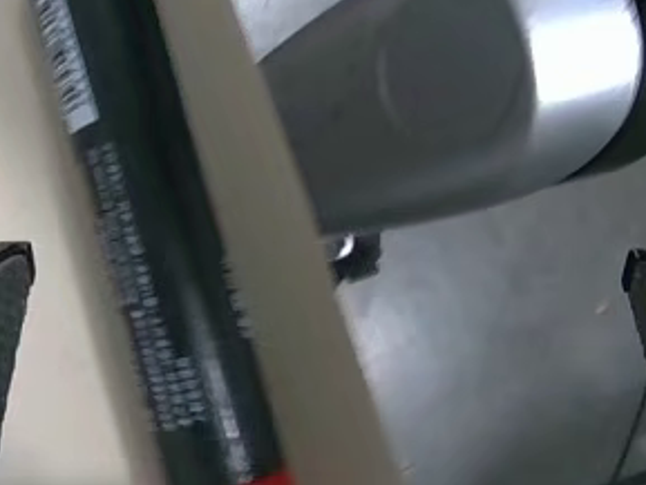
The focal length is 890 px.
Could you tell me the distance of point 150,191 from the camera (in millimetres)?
126

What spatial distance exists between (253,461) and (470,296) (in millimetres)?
873

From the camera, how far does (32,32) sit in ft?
0.442

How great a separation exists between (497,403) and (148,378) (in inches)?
34.99

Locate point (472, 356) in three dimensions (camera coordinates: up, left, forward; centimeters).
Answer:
(-12.3, -16.2, 97.4)

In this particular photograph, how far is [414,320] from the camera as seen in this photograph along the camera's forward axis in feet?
3.172

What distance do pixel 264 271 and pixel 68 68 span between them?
4.2 cm

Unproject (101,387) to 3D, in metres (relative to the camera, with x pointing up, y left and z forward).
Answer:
(-0.022, 0.033, 0.130)

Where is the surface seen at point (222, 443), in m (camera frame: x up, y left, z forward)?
(-0.028, 0.014, 0.123)

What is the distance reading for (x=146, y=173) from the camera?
0.126m

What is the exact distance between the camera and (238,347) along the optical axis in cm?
12.7

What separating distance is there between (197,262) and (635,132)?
211mm

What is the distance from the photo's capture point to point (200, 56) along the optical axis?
137 mm

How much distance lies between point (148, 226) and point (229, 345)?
20 mm

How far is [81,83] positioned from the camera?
0.127m

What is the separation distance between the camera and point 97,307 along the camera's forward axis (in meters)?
0.131

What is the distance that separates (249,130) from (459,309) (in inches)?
33.86

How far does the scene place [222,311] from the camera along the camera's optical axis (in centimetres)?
12.7
